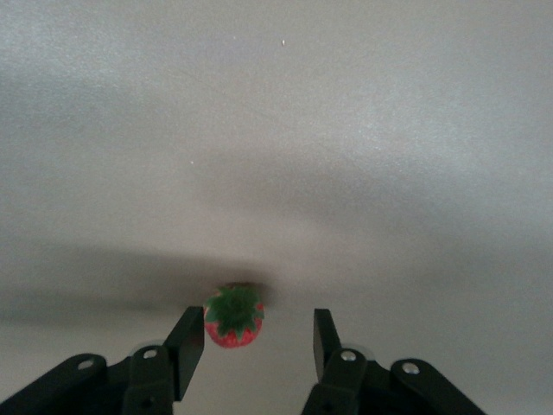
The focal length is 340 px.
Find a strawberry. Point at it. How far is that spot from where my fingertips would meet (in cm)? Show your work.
Where the fingertips would meet: at (258, 337), depth: about 16.4 cm
Strawberry: at (233, 313), depth: about 16.6 cm
Ahead = object depth - fingertip depth = 16.6 - 16.4 = 0.2 cm
Right of the fingertips: about -1.2 cm
Down from the fingertips: about -1.1 cm
Total distance = sqrt(ahead^2 + right^2 + down^2) = sqrt(0.2^2 + (-1.2)^2 + (-1.1)^2) = 1.6 cm
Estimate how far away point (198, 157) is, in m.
0.168
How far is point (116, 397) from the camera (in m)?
0.104
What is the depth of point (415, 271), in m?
0.204
